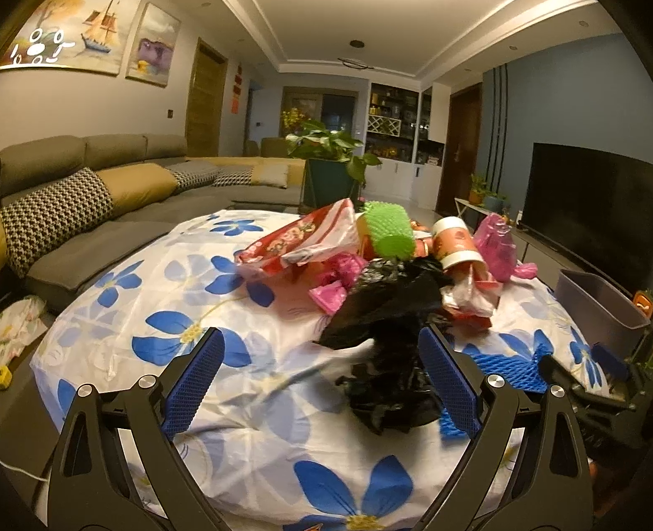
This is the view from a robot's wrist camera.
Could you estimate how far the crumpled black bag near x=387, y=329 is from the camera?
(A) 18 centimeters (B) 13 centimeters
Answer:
(A)
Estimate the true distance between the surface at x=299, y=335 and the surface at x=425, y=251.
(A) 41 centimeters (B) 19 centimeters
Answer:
(B)
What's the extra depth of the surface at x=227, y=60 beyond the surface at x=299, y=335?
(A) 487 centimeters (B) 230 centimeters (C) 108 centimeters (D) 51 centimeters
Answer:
(B)
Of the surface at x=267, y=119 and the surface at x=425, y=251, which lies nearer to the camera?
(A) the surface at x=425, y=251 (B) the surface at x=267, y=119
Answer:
(A)
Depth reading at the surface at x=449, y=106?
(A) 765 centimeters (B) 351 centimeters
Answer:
(B)
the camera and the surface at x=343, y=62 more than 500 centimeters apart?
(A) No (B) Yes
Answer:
(A)
